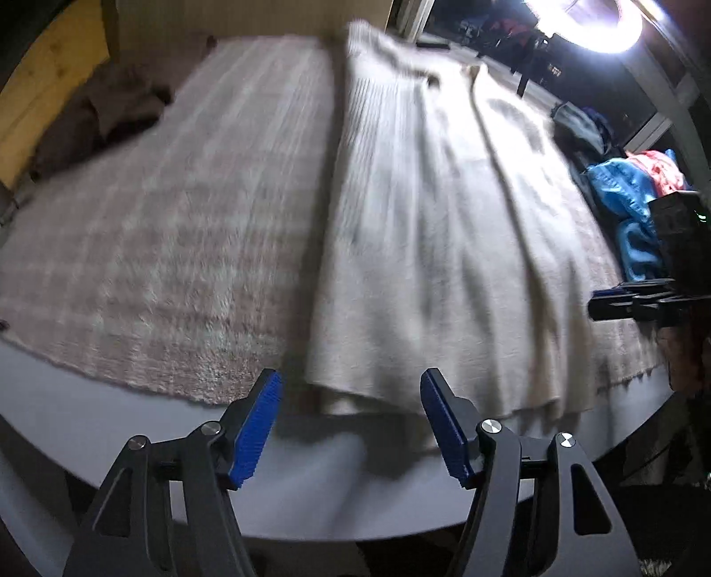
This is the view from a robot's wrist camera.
Prompt: Which of point (330, 69) and point (223, 435) is at the greater distance from the camera?
Response: Point (330, 69)

Prompt: Depth estimate for point (561, 400), please. Measure in centimeters.
Response: 15.6 centimeters

Prompt: Distance of point (461, 438) from the lens, in centimeters?
Response: 7.2 centimeters

Prompt: Would point (235, 128) be farther from the viewpoint than point (465, 423)? Yes or no?
Response: Yes

Prompt: Can you measure point (223, 435) to point (461, 438), in centimeters?
Response: 7.3 centimeters

Prompt: I need to know: is point (466, 469) over 10 centimeters from the camera? Yes or no?
Response: No

